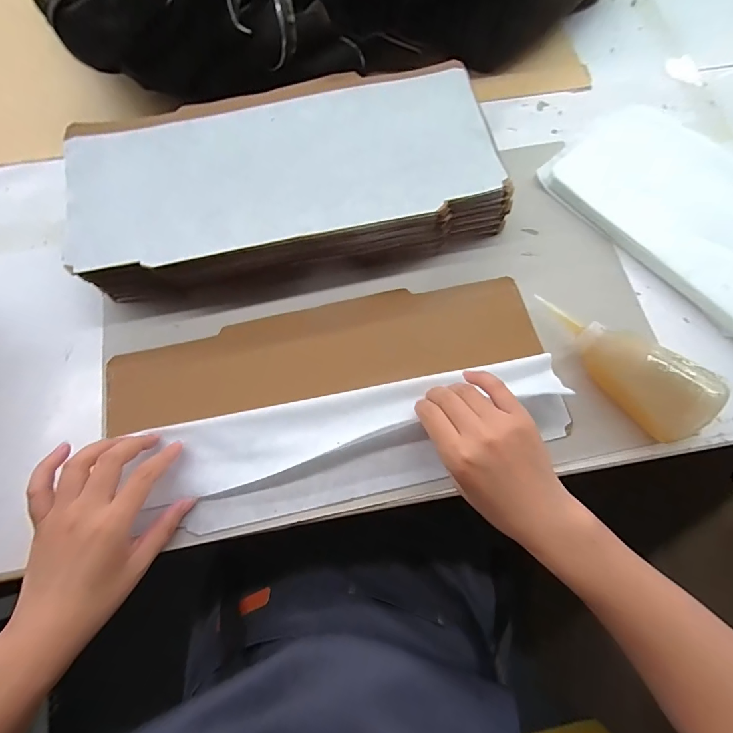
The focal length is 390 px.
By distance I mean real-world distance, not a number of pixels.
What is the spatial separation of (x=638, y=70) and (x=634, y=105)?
6.2 cm

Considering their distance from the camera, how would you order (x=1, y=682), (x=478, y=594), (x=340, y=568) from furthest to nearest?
1. (x=478, y=594)
2. (x=340, y=568)
3. (x=1, y=682)

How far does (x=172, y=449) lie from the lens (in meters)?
0.340

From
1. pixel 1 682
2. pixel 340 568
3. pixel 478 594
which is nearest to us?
pixel 1 682

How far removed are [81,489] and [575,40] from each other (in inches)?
29.66

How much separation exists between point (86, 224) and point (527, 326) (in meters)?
0.447

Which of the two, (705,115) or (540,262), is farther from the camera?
(705,115)

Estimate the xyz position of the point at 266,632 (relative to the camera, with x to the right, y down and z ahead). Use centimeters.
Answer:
(-9.2, 24.3, 35.4)

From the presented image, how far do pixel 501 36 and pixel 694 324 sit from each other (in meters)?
0.415

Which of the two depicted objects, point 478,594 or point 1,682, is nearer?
point 1,682

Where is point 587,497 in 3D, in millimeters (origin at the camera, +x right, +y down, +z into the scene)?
(360, 213, 629)

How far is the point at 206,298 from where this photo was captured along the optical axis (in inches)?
16.63

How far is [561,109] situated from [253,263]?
16.73 inches

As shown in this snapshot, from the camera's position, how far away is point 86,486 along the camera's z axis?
29.1cm

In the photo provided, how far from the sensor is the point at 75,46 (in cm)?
41.7

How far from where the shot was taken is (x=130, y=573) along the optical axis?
0.943ft

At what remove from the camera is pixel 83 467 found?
29.7 cm

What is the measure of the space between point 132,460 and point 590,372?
0.409 meters

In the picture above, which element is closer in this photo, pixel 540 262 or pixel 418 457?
pixel 418 457

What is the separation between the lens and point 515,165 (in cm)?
45.1

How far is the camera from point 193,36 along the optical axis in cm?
43.2

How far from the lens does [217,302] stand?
42.9 cm

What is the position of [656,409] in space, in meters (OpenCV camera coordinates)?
(0.243, 0.036, 0.323)
